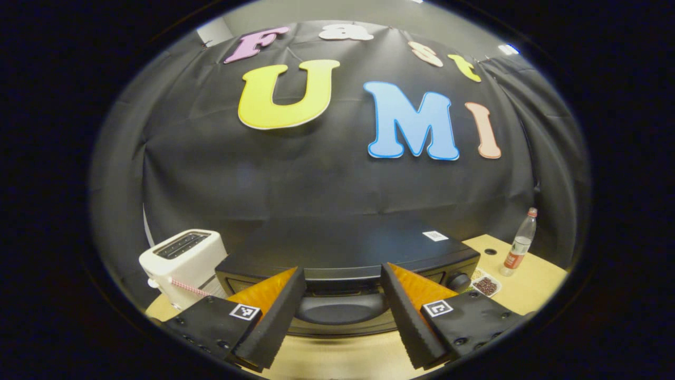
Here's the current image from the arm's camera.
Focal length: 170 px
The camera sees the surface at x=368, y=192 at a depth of 49.2 cm.
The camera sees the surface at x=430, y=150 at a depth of 49.3 cm.
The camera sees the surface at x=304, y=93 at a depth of 44.3 cm.
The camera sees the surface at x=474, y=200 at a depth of 52.6 cm.
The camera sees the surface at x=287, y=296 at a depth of 9.2 cm.
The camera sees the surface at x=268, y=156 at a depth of 44.4 cm.
